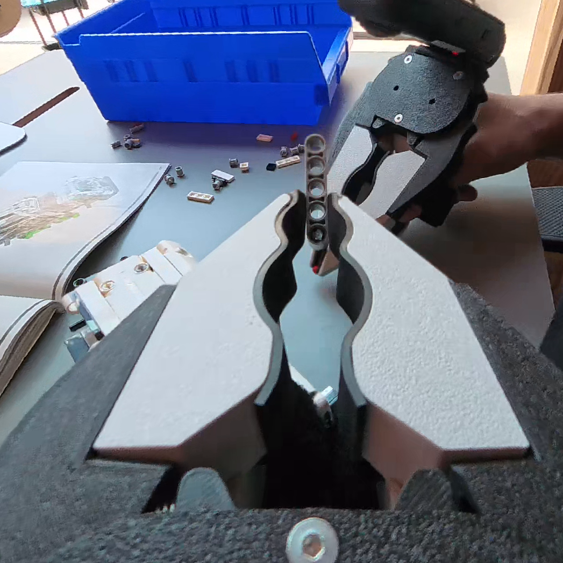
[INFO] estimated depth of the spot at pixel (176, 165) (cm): 44
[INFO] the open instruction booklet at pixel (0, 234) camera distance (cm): 37
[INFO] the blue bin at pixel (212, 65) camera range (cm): 44
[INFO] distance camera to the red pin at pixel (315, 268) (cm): 30
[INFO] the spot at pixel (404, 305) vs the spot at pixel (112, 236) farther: spot at pixel (112, 236)
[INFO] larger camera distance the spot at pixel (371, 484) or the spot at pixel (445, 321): spot at pixel (371, 484)
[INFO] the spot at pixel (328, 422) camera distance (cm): 21
